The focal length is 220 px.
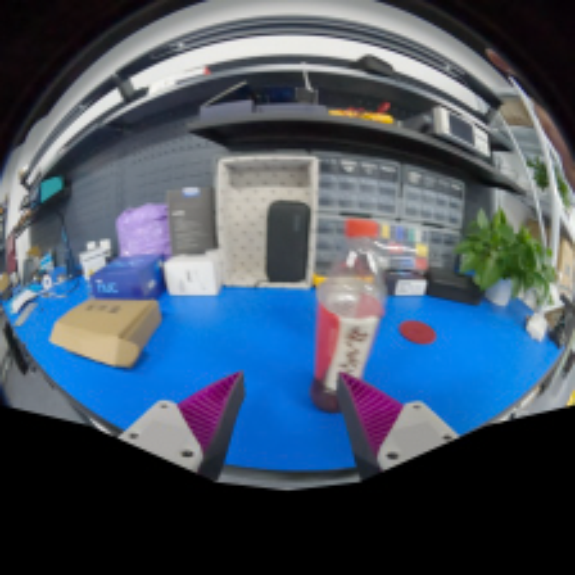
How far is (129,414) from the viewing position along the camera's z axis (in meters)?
0.207

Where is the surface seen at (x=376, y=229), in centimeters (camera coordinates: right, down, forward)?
(7.6, -4.9, 18.2)

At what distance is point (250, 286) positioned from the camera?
614 millimetres

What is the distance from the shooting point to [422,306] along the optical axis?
52.1cm

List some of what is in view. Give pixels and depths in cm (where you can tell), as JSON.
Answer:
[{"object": "clear plastic bottle", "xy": [347, 322]}, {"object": "dark panel", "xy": [270, 222], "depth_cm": 54.4}, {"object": "white bin", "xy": [188, 270], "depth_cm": 53.8}, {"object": "blue table", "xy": [232, 347], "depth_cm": 37.6}, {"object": "small red disc", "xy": [422, 329], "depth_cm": 41.6}, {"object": "green plant", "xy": [504, 250]}]

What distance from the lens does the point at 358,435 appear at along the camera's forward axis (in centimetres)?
8.3

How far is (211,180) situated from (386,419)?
0.858 meters

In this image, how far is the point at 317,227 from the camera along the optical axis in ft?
2.079

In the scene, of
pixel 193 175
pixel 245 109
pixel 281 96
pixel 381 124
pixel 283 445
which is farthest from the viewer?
pixel 193 175

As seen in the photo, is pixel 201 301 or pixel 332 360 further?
pixel 201 301

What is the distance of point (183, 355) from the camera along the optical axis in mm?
345

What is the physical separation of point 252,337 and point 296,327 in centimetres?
9.0

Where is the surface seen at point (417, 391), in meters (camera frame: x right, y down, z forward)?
(0.194, 0.159, 0.270)

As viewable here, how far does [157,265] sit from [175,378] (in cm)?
37.0

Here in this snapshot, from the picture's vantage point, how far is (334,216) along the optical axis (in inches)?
24.39

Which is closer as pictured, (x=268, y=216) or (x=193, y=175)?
(x=268, y=216)

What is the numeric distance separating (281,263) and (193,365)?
0.353 meters

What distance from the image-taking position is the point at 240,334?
41.3 centimetres
